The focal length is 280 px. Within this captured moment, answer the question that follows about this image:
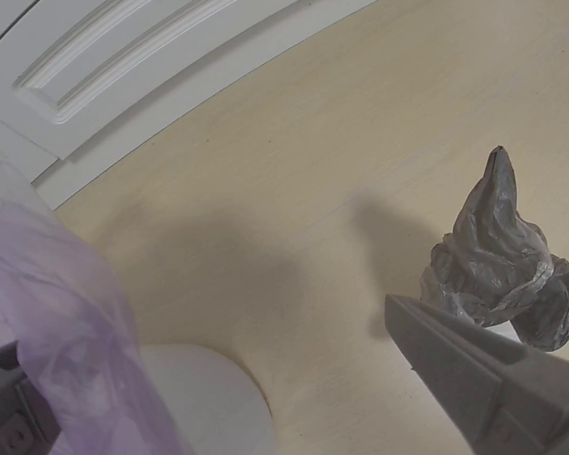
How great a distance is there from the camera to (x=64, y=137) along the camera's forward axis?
297mm

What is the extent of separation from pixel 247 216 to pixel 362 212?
13.1cm

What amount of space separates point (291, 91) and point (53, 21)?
31.4 centimetres

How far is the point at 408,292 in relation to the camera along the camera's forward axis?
0.266 m

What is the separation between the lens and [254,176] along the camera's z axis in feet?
1.109

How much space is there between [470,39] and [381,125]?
8.69 inches

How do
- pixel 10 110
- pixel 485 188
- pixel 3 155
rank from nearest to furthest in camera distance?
pixel 485 188
pixel 10 110
pixel 3 155

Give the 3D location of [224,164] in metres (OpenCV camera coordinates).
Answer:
(-0.080, -0.082, 0.354)

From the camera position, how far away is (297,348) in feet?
0.909

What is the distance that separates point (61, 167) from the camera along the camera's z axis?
343mm

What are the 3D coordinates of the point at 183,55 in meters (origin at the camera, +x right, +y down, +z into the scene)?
(-0.128, -0.216, 0.291)

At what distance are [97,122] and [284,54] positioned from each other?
0.999ft

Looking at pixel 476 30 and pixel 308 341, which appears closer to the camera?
pixel 308 341

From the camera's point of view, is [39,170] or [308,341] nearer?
[308,341]

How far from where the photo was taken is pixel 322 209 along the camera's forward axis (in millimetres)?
308

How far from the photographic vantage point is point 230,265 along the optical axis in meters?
0.316

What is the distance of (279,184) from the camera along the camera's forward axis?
0.328 metres

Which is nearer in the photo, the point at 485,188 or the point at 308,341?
the point at 485,188

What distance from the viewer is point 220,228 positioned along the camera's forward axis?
13.00 inches

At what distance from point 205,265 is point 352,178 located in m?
0.197

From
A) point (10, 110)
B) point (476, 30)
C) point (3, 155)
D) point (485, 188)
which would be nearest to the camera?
point (485, 188)

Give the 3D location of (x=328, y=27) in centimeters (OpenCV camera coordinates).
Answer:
(8.2, -31.7, 37.4)

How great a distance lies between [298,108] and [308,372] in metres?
0.313
